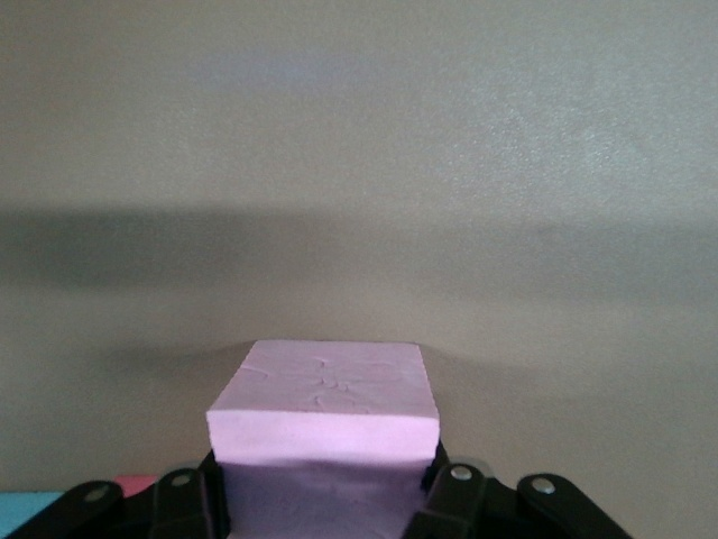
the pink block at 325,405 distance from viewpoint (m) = 0.117
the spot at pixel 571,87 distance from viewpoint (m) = 0.153
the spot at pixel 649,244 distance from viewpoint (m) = 0.163
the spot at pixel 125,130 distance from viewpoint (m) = 0.159
